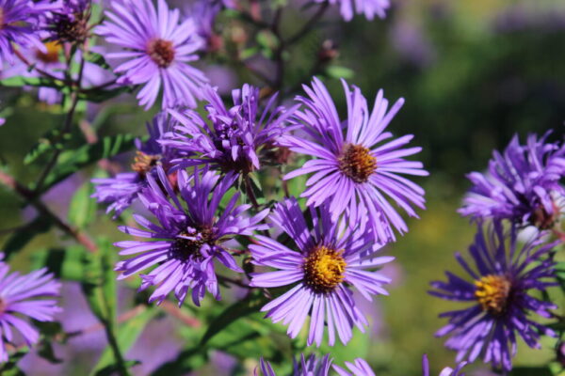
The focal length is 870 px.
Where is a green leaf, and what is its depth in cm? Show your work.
Location: (88, 157)
Opposite edges: (32, 187), (132, 135)
Size in pixels = sqrt((132 - 32)**2 + (187 - 135)**2) = 113 px
True size ~ 2.9 cm
Distance from the camera = focal length * true size / size in pixels = 870 * 2.9 / 113 = 22.3 cm
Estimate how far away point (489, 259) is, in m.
0.222
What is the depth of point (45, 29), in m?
0.200
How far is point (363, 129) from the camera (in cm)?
19.7
